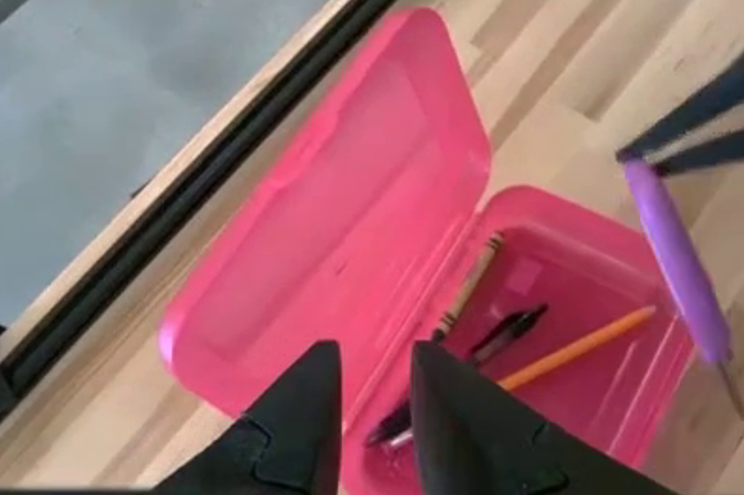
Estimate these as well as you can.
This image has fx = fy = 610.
- To get the dark pen near <503, 331> farther from the gripper, should someone slide it right or left in the camera image?
= right
- Pulling the orange pencil near <578, 342> to centre it in the picture: is the trailing edge its right or left side?
= right
- Suppose two grippers wait at opposite side edges of the image. Which one, right or left, has the longer reach to the dark pen near <503, 331>?
= left
